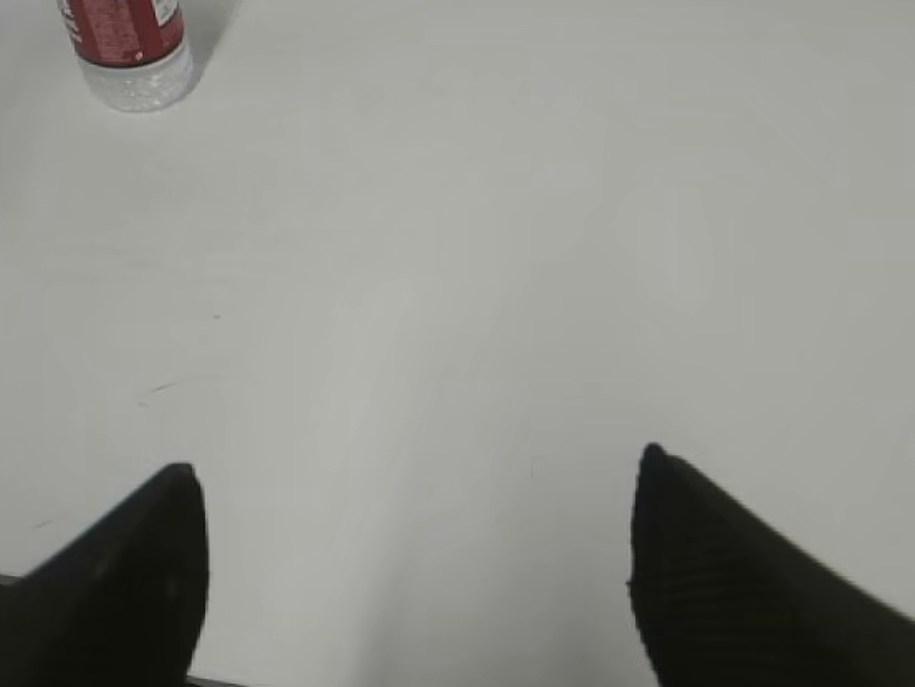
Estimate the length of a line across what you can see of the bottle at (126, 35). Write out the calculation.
Real size ≈ 6.2 cm
Opposite edges: (75, 50), (182, 20)
Size in pixels = √((182 − 75)² + (50 − 20)²) = 111 px
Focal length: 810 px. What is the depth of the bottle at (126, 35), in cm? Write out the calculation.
Depth = focal length × real size / size in pixels = 810 × 6.2 / 111 = 45.2 cm
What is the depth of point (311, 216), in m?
0.451
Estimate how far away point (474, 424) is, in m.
0.379
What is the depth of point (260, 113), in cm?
49.8
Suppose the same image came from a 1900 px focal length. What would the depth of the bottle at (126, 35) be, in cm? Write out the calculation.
Depth = focal length × real size / size in pixels = 1900 × 6.2 / 111 = 106.1 cm
